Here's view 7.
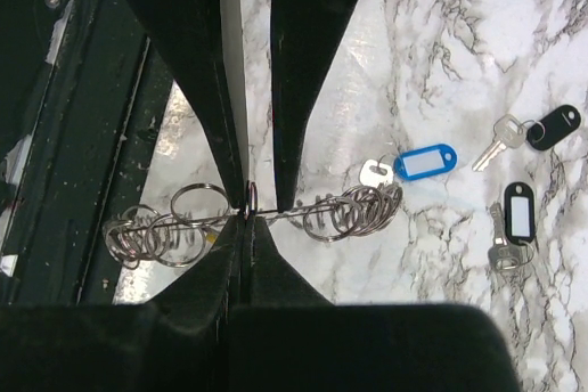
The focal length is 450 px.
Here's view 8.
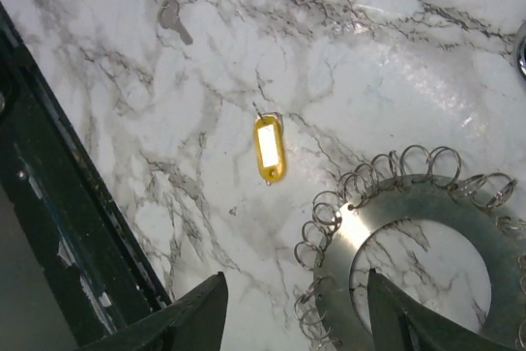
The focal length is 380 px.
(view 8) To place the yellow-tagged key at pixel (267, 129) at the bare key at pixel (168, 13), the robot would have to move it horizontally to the left in the image.
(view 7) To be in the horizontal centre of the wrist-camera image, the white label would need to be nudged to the left.
